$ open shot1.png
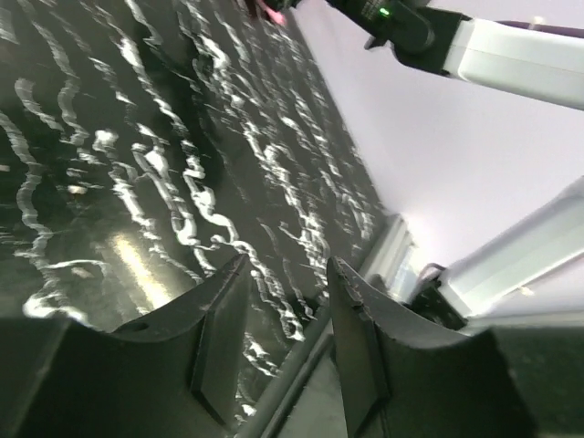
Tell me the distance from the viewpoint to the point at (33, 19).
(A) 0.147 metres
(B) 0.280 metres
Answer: (B)
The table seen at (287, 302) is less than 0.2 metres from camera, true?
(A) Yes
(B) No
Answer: (B)
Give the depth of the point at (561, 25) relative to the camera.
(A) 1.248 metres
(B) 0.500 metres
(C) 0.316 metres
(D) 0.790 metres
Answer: (B)
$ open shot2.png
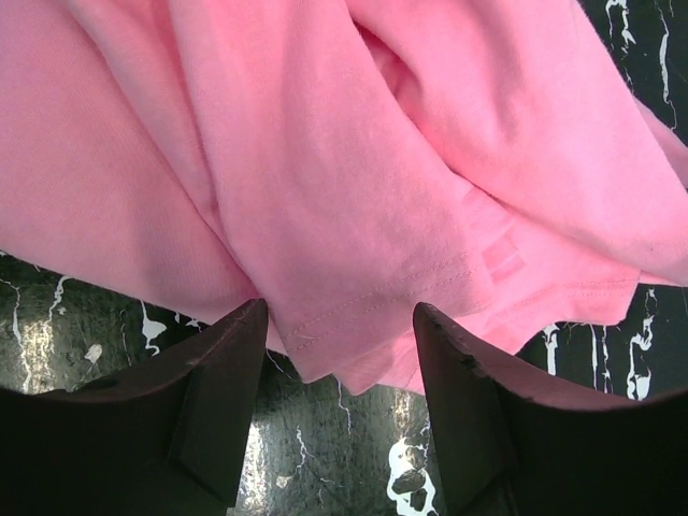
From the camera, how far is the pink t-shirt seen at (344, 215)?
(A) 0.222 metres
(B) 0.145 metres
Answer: (B)
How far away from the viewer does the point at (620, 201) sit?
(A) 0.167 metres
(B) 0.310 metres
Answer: (A)
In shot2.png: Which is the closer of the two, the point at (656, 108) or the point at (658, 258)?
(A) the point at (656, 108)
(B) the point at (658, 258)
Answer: (B)
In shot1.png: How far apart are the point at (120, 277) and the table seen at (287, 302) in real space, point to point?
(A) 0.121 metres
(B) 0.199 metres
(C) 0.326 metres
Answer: (B)
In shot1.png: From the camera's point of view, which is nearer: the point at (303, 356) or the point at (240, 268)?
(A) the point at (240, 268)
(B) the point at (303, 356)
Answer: (A)
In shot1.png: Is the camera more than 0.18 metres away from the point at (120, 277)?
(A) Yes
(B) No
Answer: (A)
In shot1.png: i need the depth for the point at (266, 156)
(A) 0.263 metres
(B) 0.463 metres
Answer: (B)
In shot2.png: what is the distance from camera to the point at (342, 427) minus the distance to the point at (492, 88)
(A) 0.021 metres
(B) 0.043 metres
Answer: (B)
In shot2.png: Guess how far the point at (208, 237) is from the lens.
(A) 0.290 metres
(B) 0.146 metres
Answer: (B)
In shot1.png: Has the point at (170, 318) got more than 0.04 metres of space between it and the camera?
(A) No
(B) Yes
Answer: (B)
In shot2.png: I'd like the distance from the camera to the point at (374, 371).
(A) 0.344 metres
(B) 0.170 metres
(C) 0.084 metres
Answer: (B)
